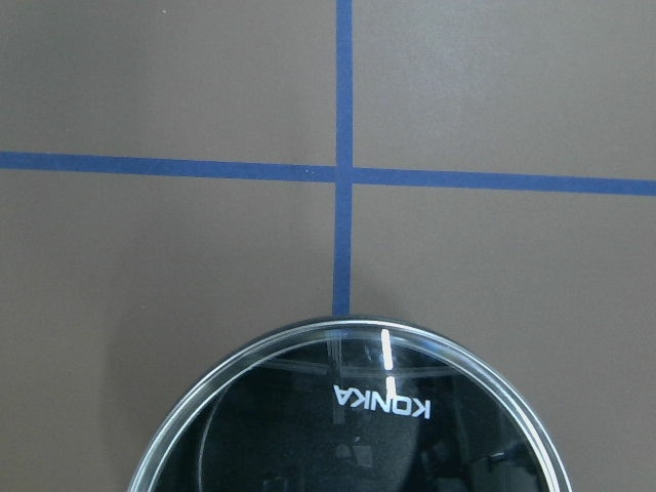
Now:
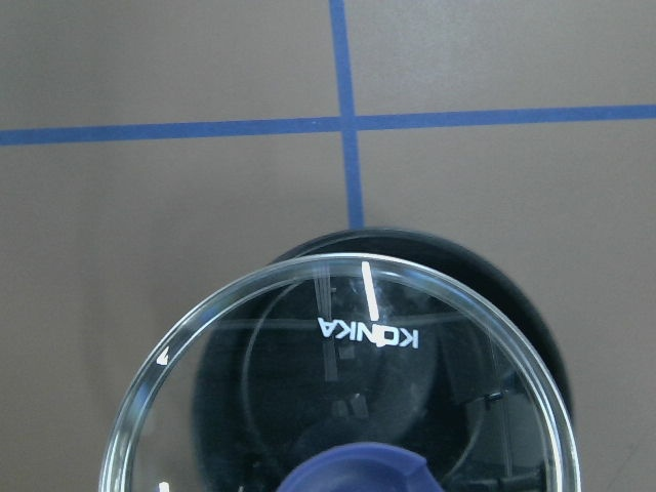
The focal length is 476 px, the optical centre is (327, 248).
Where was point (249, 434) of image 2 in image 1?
out of view
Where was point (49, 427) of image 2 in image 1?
out of view
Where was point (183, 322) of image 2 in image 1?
moved
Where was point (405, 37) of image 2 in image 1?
[413, 85]
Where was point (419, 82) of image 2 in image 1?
[422, 139]
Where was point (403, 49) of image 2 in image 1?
[409, 99]
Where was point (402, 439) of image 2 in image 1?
out of view
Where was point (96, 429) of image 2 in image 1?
out of view
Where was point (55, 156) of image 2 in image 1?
out of view
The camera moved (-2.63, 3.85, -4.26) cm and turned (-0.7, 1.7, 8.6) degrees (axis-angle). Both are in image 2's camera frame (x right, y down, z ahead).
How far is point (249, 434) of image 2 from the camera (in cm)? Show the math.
In image 1: out of view, so can't triangulate
Depth by eye ≈ 24.3 cm
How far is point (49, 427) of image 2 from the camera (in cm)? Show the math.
In image 1: out of view, so can't triangulate
Depth by eye ≈ 29.9 cm
